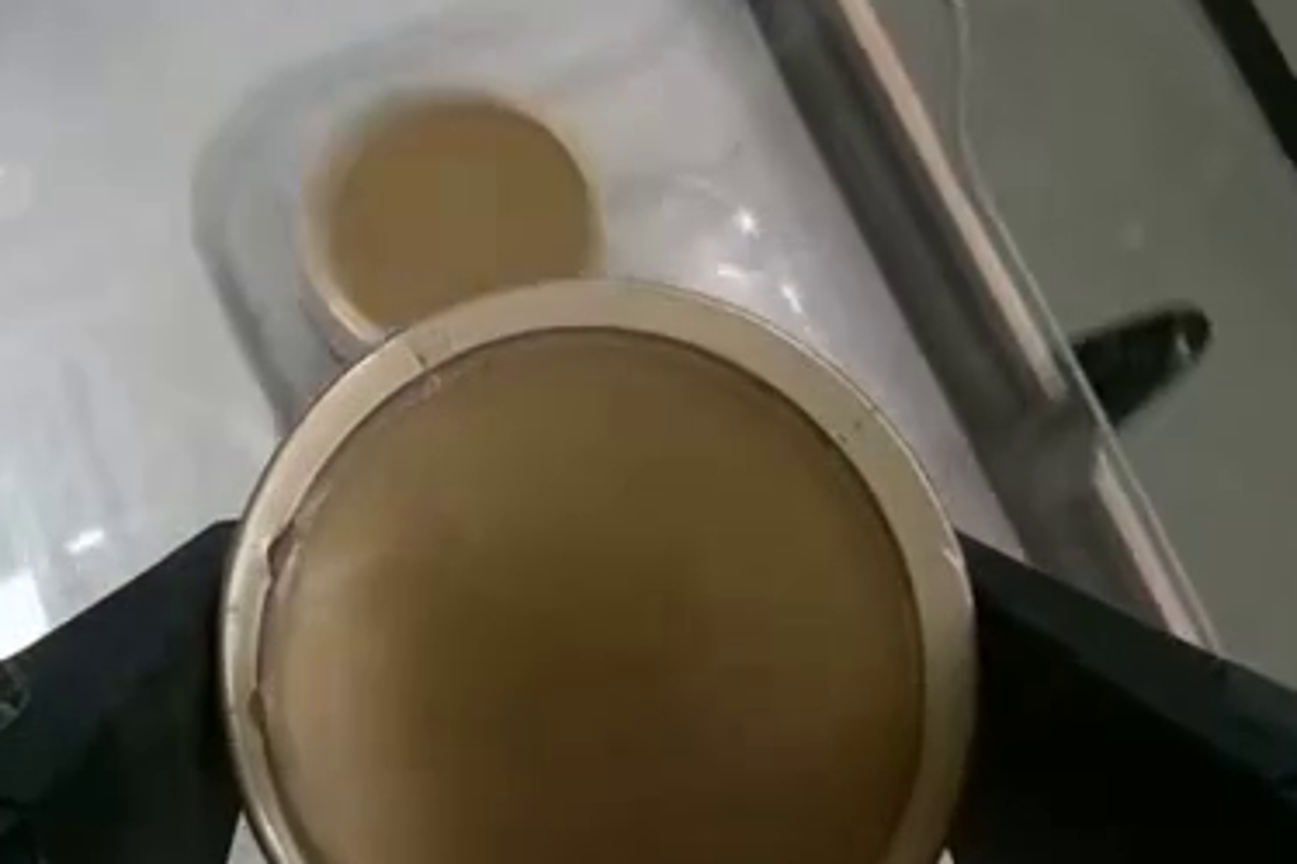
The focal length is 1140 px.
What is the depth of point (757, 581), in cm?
8.7
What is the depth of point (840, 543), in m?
0.087
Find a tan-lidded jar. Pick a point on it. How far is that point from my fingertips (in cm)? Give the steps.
Where the fingertips would meet: at (598, 589), depth ≈ 10.9 cm
Tan-lidded jar: at (601, 643), depth ≈ 8.7 cm
Ahead = object depth − fingertip depth = 8.7 − 10.9 = -2.2 cm
Right of the fingertips ≈ -0.2 cm
Down from the fingertips ≈ 0.1 cm
Straight-line distance = √(ahead² + right² + down²) = √((-2.2)² + (-0.2)² + 0.1²) = 2.2 cm
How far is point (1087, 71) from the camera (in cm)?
138.1
